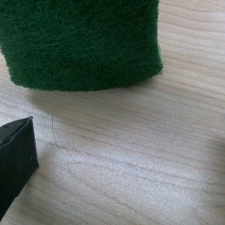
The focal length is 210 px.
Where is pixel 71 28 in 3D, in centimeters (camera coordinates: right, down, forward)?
(-1.5, -3.0, 7.3)

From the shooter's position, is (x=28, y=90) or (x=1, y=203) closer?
(x=1, y=203)

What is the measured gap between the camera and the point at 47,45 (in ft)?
0.265

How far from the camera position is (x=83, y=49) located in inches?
3.25

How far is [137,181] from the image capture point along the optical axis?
0.092m

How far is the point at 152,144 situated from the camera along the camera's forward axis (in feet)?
0.327

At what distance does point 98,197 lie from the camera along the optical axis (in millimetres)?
90

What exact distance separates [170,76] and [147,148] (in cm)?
4.5

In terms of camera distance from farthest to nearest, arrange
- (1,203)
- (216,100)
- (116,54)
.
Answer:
(216,100), (116,54), (1,203)

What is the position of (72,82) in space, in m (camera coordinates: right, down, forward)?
(-0.020, -0.015, 0.104)

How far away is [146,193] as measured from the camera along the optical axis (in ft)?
0.295

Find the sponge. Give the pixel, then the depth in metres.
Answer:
(77, 41), 0.079 metres

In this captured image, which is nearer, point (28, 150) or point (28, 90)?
point (28, 150)

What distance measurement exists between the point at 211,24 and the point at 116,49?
0.293 ft

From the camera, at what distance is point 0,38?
78mm

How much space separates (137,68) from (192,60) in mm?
45

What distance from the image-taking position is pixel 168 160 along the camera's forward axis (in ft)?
0.315
